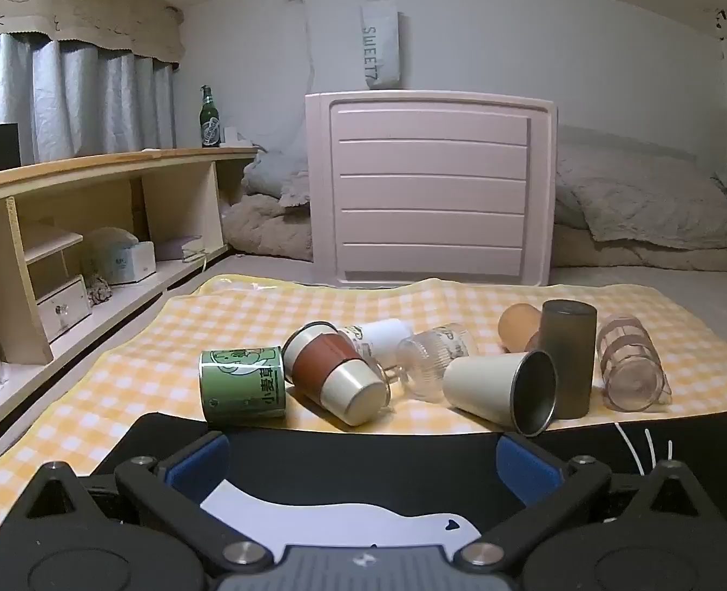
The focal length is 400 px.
> Estimate the camera's range to the brown-banded cup located at (337, 374). (in inches)
I'd estimate 15.5 inches.
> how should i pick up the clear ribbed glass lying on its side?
grip it gently and lift slowly, since it could crack or roll into its neighbours.
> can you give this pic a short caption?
assorted drinkware on a checkered cloth
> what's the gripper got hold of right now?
nothing, the jaws are empty
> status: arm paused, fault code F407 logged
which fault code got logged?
F407
